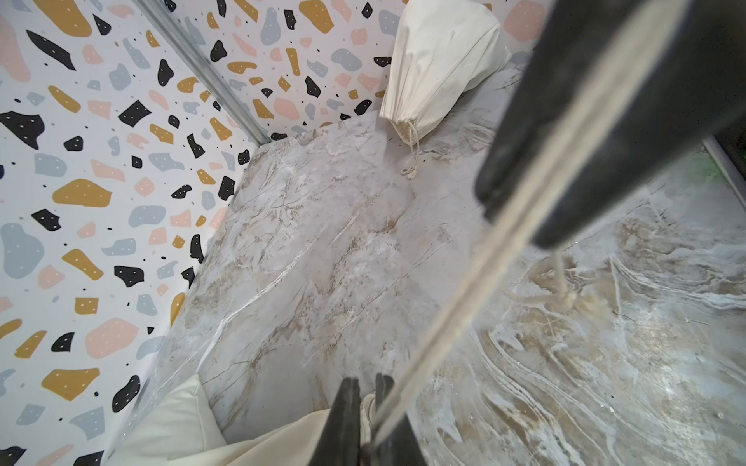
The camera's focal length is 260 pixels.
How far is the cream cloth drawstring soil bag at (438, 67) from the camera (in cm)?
40.3
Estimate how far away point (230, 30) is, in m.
0.487
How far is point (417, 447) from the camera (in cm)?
6.2
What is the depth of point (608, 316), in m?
0.227
